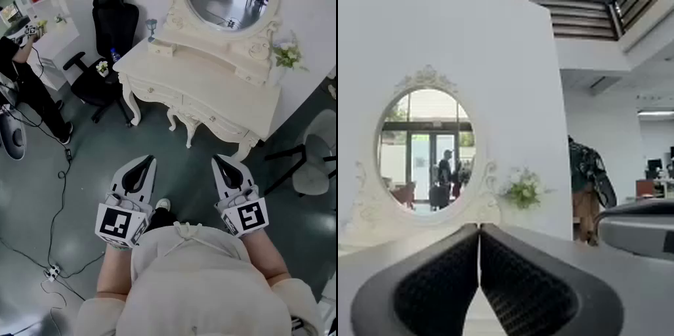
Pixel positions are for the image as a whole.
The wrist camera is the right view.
closer to viewer the surface at <548, 294> vs the surface at <426, 160> - The surface at <548, 294>
farther item, the surface at <511, 176> vs the surface at <398, 260> - The surface at <511, 176>
greater camera distance (the surface at <648, 144>, the surface at <472, 143>) - The surface at <648, 144>
measured depth of the surface at <471, 13> - 0.998 m
d(the surface at <472, 143>, the surface at <511, 176>) - 0.237 m
